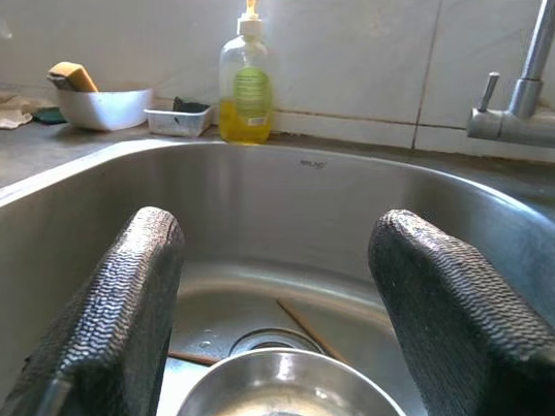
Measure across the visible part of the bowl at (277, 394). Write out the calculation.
True span ≈ 15.0 cm
Edges: (188, 394), (388, 394)
Span in the image = 388 − 188 = 200 px
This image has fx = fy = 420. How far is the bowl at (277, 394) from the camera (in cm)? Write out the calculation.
Distance = focal length × true span / span in the image = 420 × 15.0 / 200 = 31.5 cm
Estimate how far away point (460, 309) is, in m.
0.066
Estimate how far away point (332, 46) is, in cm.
53.4
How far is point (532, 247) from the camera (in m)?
0.357
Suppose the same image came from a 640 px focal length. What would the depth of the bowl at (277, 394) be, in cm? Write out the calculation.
Distance = focal length × true span / span in the image = 640 × 15.0 / 200 = 48.0 cm
